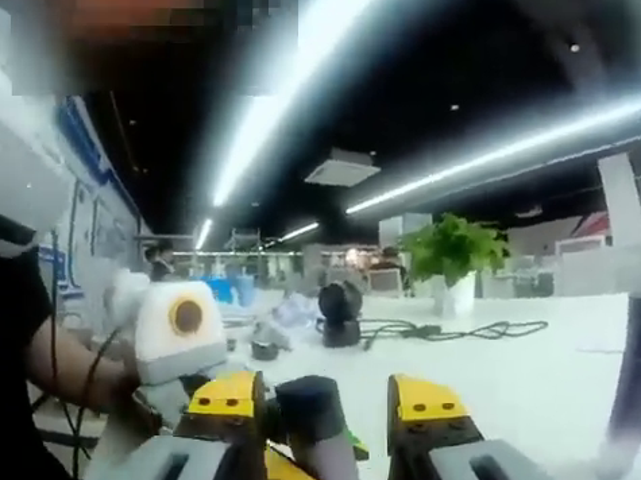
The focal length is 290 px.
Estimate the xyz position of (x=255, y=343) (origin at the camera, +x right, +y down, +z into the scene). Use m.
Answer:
(-0.120, 0.189, 0.494)

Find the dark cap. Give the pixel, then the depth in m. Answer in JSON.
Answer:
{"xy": [304, 406], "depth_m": 0.100}

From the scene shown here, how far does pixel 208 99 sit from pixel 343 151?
1.911 metres

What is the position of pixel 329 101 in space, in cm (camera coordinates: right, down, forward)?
(8.5, -146.3, 278.2)

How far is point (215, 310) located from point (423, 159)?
4158mm

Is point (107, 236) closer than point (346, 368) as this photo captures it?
No

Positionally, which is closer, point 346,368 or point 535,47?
point 346,368

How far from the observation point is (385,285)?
3437 millimetres

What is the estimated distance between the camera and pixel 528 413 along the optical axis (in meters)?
0.179

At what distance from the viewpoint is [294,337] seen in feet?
2.147

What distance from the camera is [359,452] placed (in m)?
0.113

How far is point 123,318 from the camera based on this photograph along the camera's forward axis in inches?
6.09

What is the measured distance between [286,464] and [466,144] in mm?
4050

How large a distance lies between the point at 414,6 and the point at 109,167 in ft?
12.718

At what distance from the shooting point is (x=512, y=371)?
28.9 cm

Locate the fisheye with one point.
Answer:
(638, 372)

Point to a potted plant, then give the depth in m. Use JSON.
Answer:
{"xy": [452, 255], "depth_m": 0.764}

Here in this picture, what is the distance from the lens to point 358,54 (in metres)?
2.113

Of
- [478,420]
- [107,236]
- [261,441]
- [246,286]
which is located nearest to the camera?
[261,441]

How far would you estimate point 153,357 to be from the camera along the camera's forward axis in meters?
0.146
